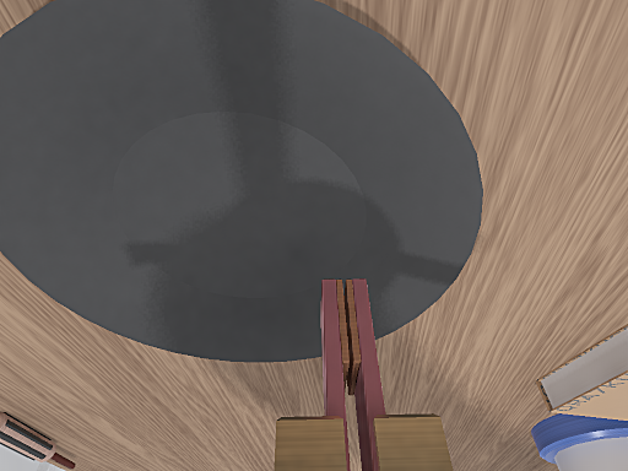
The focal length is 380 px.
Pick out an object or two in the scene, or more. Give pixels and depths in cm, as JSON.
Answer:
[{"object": "screwdriver", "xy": [28, 442], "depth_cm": 29.5}, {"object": "plate", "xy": [227, 172], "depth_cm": 12.3}]

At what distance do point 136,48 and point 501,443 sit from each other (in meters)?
0.409

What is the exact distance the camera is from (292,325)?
178 mm

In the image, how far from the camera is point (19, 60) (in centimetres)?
8.5

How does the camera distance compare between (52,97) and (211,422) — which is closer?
(52,97)

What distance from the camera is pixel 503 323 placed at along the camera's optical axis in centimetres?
19.9

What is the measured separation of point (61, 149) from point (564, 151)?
0.156 m

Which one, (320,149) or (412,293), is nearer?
(320,149)

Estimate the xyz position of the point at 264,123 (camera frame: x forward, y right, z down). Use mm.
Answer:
(111, -15, -33)

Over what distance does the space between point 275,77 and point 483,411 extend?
29.6 centimetres

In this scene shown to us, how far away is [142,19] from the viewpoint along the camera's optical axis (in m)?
0.080

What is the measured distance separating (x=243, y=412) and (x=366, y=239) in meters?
0.207

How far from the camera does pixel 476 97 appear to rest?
11.0 centimetres

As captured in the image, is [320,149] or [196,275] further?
[196,275]

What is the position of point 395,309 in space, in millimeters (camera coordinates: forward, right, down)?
(161, 35, 32)

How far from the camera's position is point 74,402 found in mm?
269

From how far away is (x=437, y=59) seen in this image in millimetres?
103

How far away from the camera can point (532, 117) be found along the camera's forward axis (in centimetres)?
11.5
